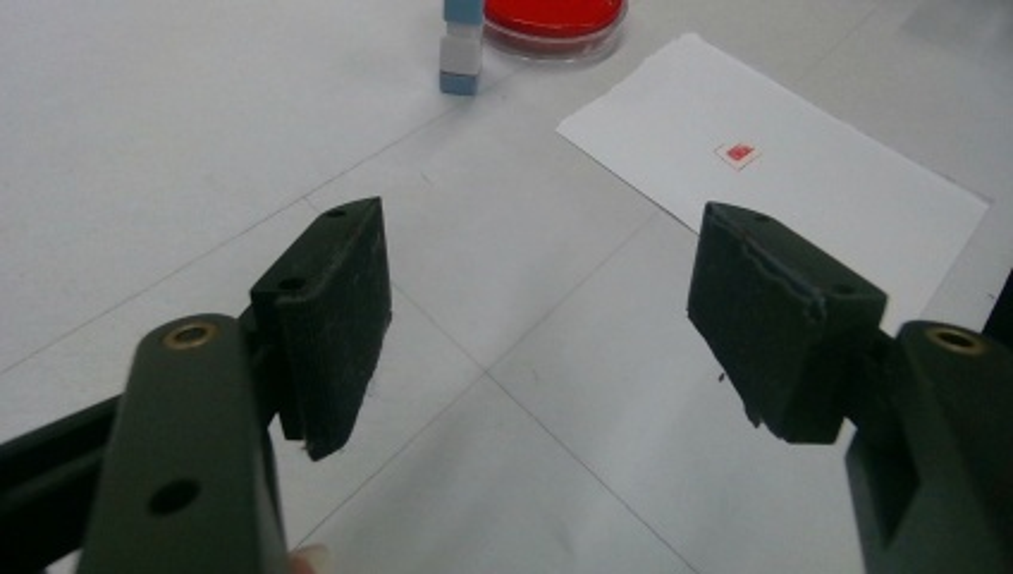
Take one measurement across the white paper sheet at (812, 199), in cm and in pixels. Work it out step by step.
Physical size ≈ 14.7 cm
Endpoints: (614, 86), (944, 275)
Size in the image = sqrt((944 - 614)^2 + (275 - 86)^2) = 380 px
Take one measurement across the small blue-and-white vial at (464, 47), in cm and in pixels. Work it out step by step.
Physical size ≈ 1.6 cm
Endpoints: (440, 46), (481, 48)
Size in the image = sqrt((481 - 440)^2 + (48 - 46)^2) = 41 px
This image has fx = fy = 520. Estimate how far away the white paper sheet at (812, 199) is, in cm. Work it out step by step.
Depth = focal length * physical size / size in the image = 520 * 14.7 / 380 = 20.1 cm
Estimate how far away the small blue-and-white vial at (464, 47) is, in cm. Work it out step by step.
Depth = focal length * physical size / size in the image = 520 * 1.6 / 41 = 20.3 cm
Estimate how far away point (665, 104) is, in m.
0.23
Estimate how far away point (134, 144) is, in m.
0.19
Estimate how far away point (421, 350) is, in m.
0.15
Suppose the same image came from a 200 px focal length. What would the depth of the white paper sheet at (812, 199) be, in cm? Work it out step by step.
Depth = focal length * physical size / size in the image = 200 * 14.7 / 380 = 7.7 cm
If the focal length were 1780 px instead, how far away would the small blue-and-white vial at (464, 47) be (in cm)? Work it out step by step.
Depth = focal length * physical size / size in the image = 1780 * 1.6 / 41 = 69.5 cm
